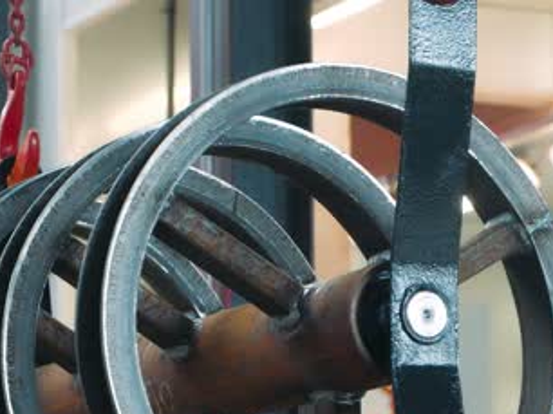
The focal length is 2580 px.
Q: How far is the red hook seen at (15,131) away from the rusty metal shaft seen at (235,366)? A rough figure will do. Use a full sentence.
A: The estimated distance from the rusty metal shaft seen at (235,366) to the red hook seen at (15,131) is 3 feet.
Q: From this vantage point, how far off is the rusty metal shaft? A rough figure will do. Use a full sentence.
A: Seen from the camera, the rusty metal shaft lies at a depth of 9 feet.
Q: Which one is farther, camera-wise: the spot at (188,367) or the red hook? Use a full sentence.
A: As for the spot at (188,367) and the red hook, the farther away is the red hook.
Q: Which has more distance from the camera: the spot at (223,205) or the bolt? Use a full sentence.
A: Seen from the camera, of the bolt and the spot at (223,205) the further one is the spot at (223,205).
